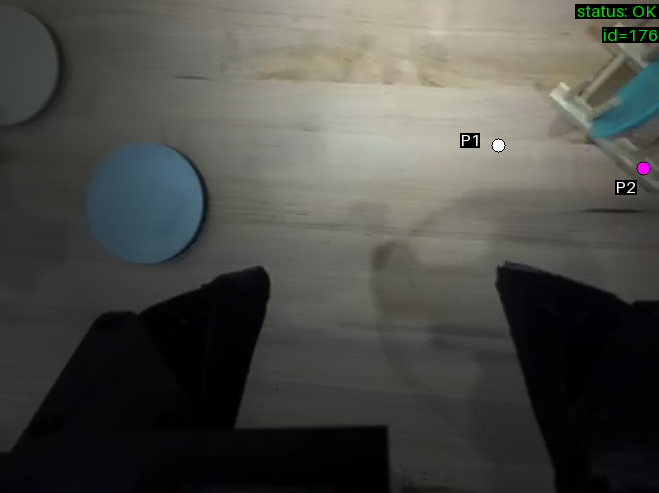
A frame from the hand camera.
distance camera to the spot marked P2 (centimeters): 40.3
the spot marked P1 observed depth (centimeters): 43.6
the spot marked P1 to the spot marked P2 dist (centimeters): 12.2
